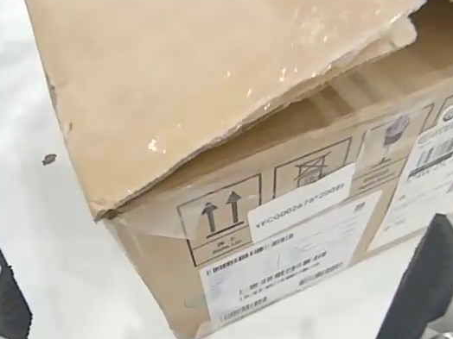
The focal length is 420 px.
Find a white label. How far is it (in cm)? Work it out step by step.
Position in the image: (271, 269)
Edge pixels: (207, 299), (365, 227)
Apparent size = √((365 - 207)² + (299 - 227)²) = 174 px
True size ≈ 10.0 cm
Depth = focal length · true size / apparent size = 420 · 10.0 / 174 = 24.1 cm
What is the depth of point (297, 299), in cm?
28.6
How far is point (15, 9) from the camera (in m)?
0.498
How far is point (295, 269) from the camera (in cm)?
24.8
